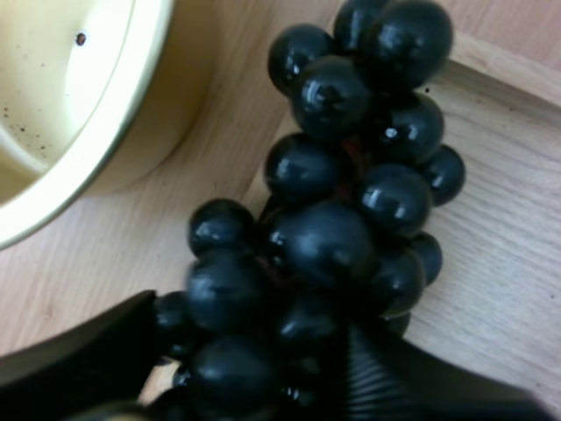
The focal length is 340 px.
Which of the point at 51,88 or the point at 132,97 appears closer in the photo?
the point at 132,97

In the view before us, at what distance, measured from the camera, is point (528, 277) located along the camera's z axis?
4.53 inches

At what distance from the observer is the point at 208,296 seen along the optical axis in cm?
8.1

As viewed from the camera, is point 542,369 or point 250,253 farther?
point 542,369

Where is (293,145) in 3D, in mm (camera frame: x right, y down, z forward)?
(3, -18, 88)

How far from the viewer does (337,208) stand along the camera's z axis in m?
0.082

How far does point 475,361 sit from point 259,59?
141 mm

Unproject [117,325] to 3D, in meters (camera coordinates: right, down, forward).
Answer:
(-0.044, 0.030, 0.090)

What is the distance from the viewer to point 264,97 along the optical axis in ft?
0.449

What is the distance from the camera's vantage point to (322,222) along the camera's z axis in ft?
0.260

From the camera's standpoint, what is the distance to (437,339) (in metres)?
0.123

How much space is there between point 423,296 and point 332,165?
0.224 feet

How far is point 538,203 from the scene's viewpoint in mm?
112

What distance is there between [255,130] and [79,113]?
84 mm

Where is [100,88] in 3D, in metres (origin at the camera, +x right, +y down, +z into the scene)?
(-0.081, -0.056, 0.150)

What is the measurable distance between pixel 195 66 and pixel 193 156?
4.0cm

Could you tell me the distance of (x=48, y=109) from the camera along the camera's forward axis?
0.514ft

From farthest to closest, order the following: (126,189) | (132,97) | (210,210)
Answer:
(126,189) > (210,210) > (132,97)

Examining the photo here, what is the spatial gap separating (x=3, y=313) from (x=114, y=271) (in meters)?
0.073

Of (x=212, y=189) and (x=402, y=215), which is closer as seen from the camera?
(x=402, y=215)

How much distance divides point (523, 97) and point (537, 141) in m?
0.016

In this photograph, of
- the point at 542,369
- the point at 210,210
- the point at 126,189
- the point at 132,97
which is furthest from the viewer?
the point at 126,189

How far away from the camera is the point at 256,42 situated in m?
0.135
